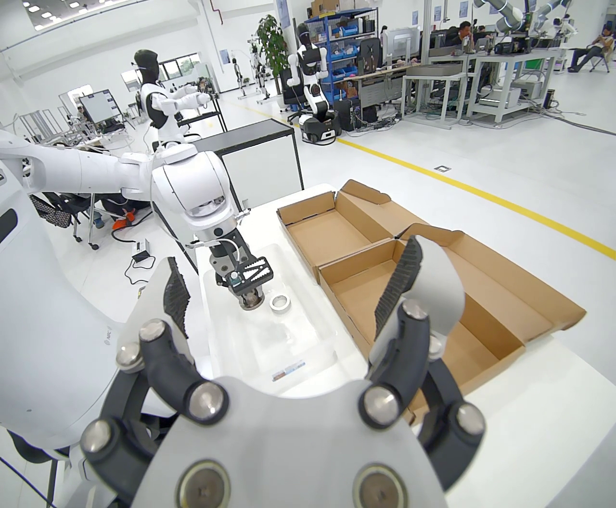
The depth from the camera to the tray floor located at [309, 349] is 18 inches.
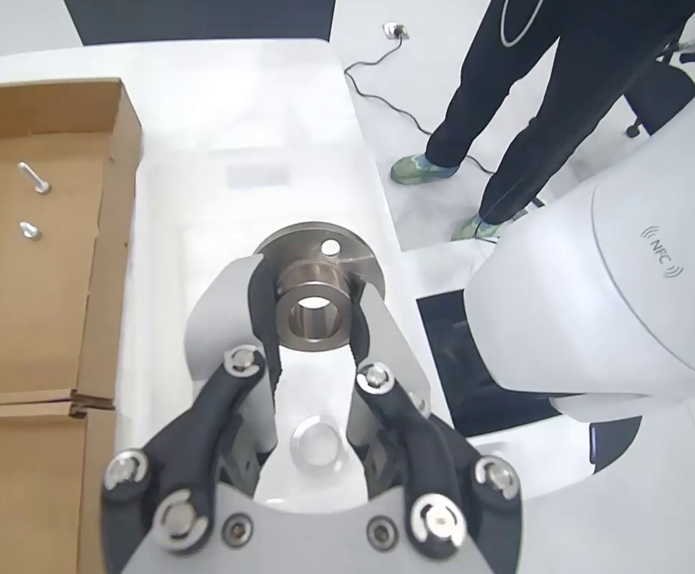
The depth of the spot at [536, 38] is 32 inches.
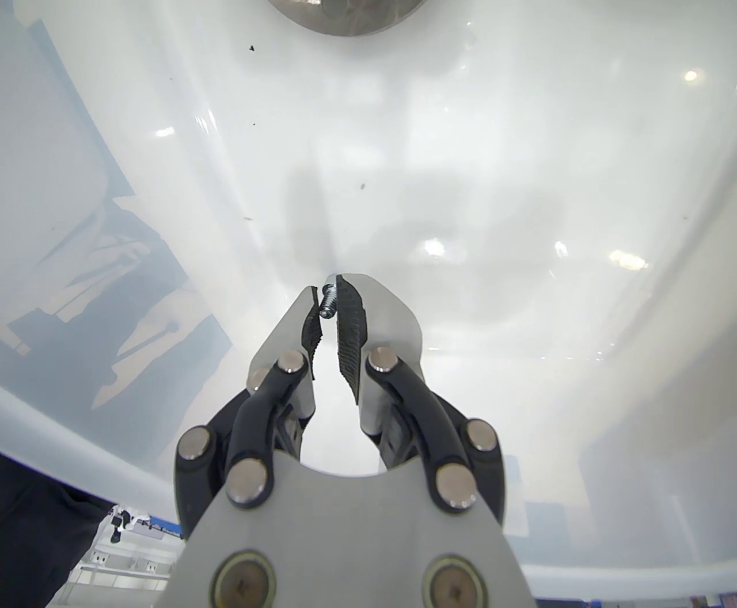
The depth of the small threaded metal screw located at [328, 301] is 5 inches.
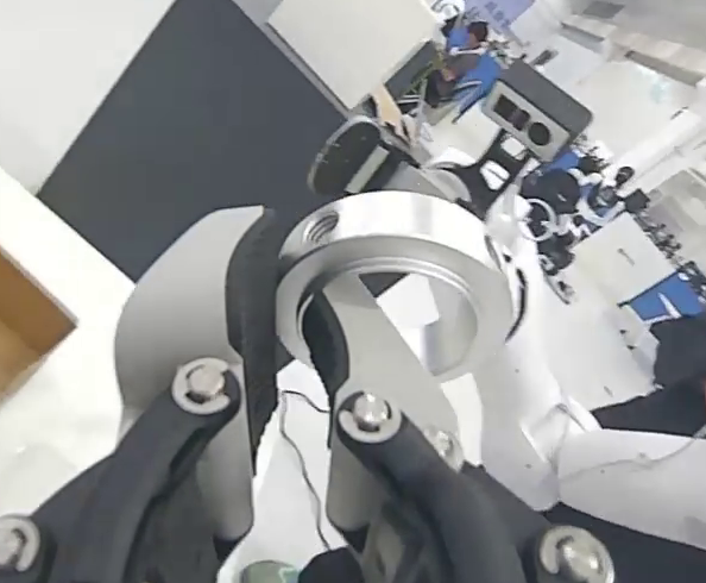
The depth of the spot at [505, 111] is 16 inches.
